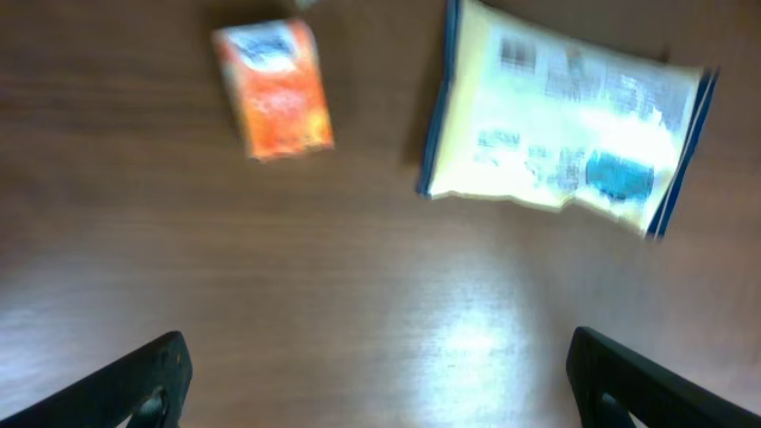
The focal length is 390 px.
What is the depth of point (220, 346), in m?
0.289
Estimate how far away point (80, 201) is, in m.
0.245
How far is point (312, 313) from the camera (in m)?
0.301
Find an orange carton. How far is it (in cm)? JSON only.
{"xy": [268, 51], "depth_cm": 22.4}
